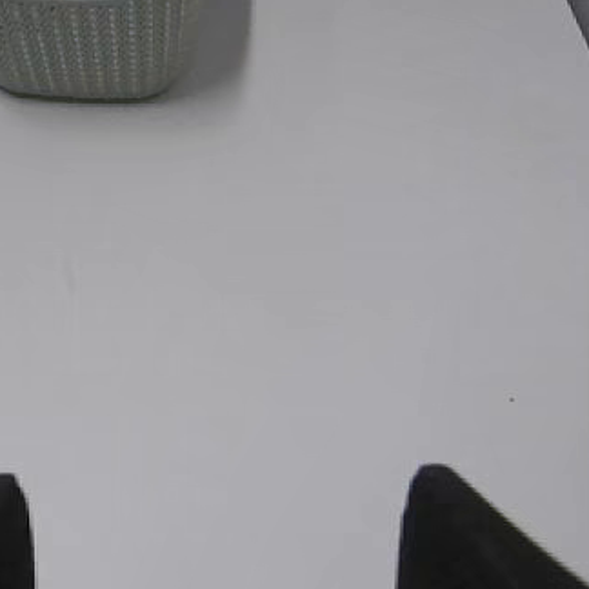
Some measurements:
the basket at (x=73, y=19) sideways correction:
7.1 centimeters to the left
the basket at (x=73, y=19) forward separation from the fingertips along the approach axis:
40.8 centimeters
